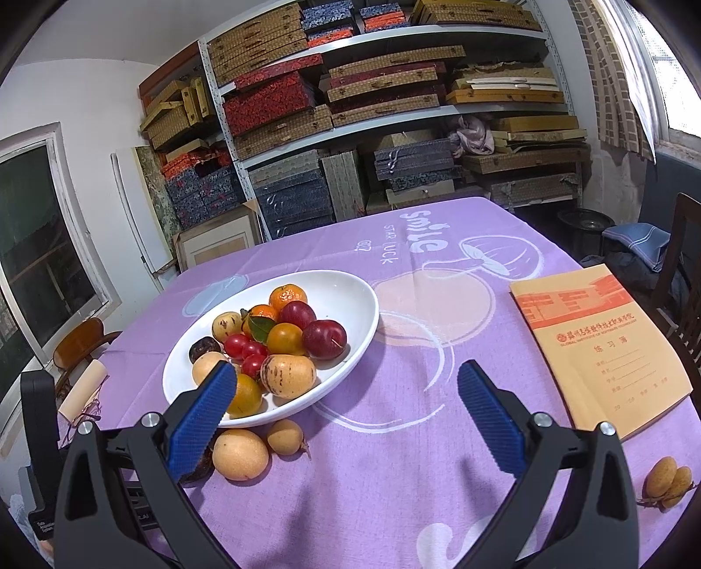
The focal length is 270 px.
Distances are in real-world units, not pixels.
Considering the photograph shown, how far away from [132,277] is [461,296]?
166.3cm

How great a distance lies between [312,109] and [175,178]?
1.025 metres

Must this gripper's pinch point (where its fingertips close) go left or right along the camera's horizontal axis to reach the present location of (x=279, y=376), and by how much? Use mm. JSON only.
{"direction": "left", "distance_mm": 52}

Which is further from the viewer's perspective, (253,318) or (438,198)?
(438,198)

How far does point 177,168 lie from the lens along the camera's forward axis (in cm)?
140.2

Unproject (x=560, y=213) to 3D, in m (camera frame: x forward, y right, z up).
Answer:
(1.081, 1.173, 0.413)

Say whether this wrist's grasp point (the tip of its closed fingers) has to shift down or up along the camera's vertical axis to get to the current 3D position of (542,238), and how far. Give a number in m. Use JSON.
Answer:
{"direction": "up", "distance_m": 0.120}

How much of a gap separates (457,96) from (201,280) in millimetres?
1300

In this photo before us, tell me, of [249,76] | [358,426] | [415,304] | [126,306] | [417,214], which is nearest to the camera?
[358,426]

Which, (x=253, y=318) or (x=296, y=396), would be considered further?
(x=253, y=318)

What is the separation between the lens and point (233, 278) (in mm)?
575

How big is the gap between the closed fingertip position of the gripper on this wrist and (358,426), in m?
0.097

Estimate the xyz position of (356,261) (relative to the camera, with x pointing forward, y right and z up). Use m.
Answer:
(0.466, 0.019, 0.048)

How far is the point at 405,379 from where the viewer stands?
22.3 cm

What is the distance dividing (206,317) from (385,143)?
4.097ft

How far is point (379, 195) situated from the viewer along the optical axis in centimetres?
142.3

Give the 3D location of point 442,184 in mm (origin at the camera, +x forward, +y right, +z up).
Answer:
(1229, 489, 529)

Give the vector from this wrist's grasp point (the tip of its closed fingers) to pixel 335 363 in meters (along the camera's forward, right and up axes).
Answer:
(0.115, -0.011, -0.033)

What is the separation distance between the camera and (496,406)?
0.073m

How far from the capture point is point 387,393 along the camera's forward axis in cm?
21.5

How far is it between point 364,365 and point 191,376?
204mm

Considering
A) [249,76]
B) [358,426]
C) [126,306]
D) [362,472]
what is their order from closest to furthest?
[362,472]
[358,426]
[249,76]
[126,306]

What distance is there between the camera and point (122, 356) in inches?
16.04

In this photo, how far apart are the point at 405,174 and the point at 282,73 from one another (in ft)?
2.598

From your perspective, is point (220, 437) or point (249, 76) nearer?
point (220, 437)

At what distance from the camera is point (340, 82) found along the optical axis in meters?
1.051

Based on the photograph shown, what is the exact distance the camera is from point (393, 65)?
0.998 meters
